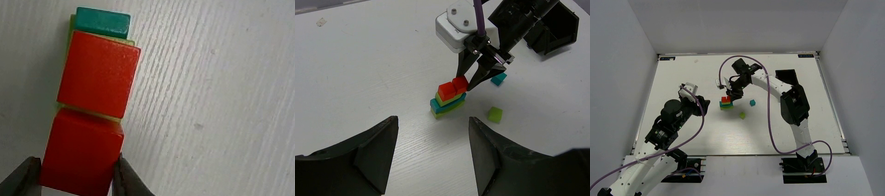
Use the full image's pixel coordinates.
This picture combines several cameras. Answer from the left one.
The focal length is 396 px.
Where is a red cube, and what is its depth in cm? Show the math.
Location: (82, 153)
Edge pixels: (48, 144), (114, 163)
Apparent size = √((114 − 48)² + (163 − 144)²) = 69 px
Physical size ≈ 2.3 cm
Depth = focal length × physical size / apparent size = 396 × 2.3 / 69 = 13.2 cm
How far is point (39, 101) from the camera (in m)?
0.228
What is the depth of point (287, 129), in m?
0.236
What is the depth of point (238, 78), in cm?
23.1
